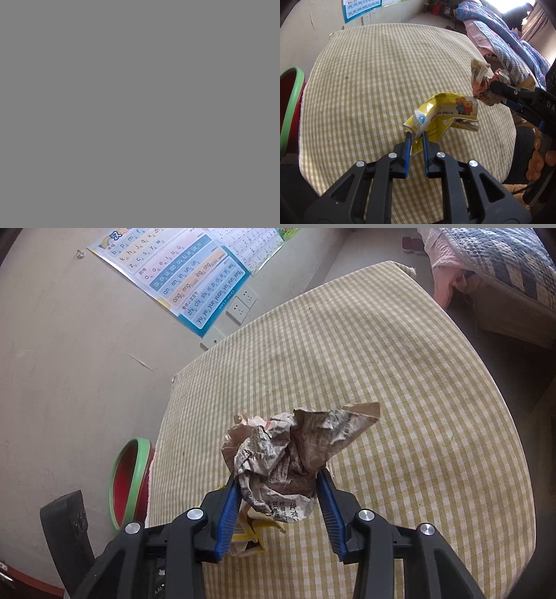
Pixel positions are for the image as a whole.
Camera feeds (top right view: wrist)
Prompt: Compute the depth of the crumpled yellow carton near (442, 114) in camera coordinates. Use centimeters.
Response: 13.5 cm

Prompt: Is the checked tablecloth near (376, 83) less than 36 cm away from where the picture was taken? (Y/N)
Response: Y

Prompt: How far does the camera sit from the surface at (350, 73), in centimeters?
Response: 17.2 cm

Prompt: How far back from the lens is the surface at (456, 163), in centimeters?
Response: 6.7 cm

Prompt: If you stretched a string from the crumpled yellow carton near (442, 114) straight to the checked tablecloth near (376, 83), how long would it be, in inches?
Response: 4.9 in

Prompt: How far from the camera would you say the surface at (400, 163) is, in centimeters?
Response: 7.3 cm

